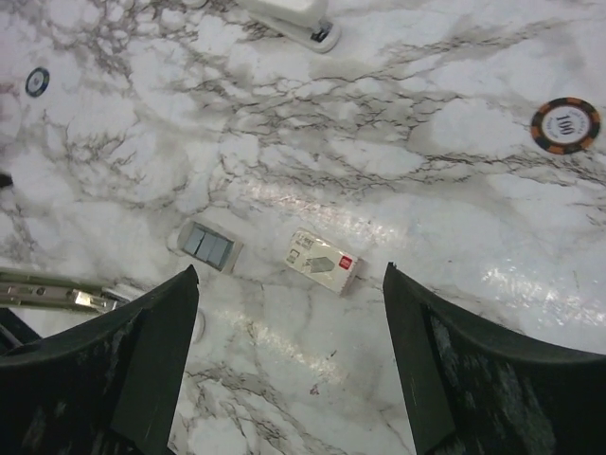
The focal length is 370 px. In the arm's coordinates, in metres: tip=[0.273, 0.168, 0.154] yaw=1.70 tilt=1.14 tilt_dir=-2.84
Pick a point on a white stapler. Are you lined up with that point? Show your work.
White stapler: pixel (299, 19)
Where the gripper would land if lowered straight down: (362, 296)
Gap right in the image ≈ -0.030 m
Gap up in the image ≈ 0.213 m
Image right, in the arm's axes = (cos(yaw), sin(yaw)) = (cos(1.70), sin(1.70)) = (-0.129, 0.992)
Image up, in the arm's axes = (-sin(yaw), cos(yaw)) = (-0.992, -0.129)
Move = gap right · image right + gap up · image up = -0.030 · (-0.129, 0.992) + 0.213 · (-0.992, -0.129) = (-0.207, -0.057) m
New position = tip + move = (0.273, 0.168) + (-0.207, -0.057) = (0.066, 0.111) m
Length of the move = √((-0.207)² + (-0.057)²) = 0.215 m
Lined up (within 0.02 m)? 0.215 ≥ 0.02, so no
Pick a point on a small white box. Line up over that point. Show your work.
Small white box: pixel (312, 256)
Where the gripper would land if lowered straight down: (362, 296)
Gap right in the image ≈ -0.033 m
Gap up in the image ≈ 0.030 m
Image right, in the arm's axes = (cos(yaw), sin(yaw)) = (cos(1.70), sin(1.70)) = (-0.129, 0.992)
Image up, in the arm's axes = (-sin(yaw), cos(yaw)) = (-0.992, -0.129)
Move = gap right · image right + gap up · image up = -0.033 · (-0.129, 0.992) + 0.030 · (-0.992, -0.129) = (-0.026, -0.037) m
New position = tip + move = (0.273, 0.168) + (-0.026, -0.037) = (0.247, 0.131) m
Length of the move = √((-0.026)² + (-0.037)²) = 0.045 m
Lined up before the move (within 0.02 m)? 0.045 ≥ 0.02, so no
